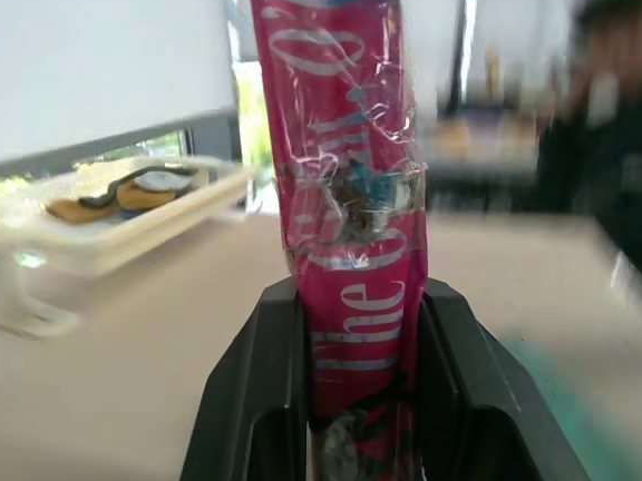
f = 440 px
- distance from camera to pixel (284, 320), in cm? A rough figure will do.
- 7 cm.
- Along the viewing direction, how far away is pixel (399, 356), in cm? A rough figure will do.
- 7 cm.
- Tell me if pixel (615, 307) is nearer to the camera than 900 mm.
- Yep.
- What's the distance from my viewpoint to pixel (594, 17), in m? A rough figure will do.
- 0.94 m.
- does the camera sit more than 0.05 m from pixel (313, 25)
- Yep.
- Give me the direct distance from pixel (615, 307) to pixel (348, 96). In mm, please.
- 486 mm.
